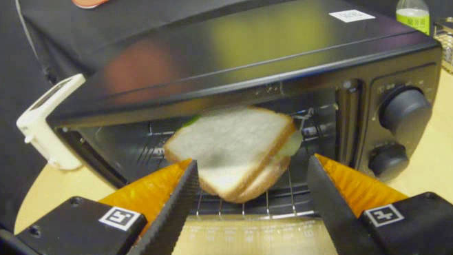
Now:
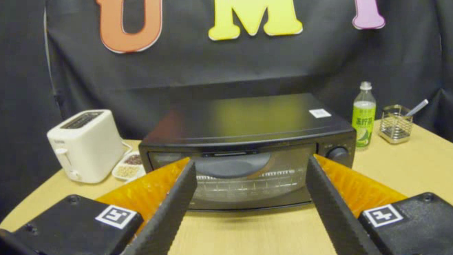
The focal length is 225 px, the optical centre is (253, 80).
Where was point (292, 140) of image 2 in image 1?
[295, 74]
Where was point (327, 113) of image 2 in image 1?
[364, 14]
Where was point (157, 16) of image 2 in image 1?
out of view
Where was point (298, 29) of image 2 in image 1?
out of view
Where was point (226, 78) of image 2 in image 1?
[219, 5]
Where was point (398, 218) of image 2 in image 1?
on the gripper
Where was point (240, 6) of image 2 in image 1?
out of view
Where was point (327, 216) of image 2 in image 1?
on the gripper
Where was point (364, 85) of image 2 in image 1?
out of view
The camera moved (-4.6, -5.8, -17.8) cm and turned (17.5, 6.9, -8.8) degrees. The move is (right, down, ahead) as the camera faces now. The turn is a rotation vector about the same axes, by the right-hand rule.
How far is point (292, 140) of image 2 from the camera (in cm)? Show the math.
Same point in image 1: (295, 74)
Lens distortion: too large to triangulate
Depth by eye ≈ 28.5 cm
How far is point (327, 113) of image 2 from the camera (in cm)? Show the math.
Same point in image 1: (364, 14)
Lens distortion: too large to triangulate
Depth by eye ≈ 36.1 cm
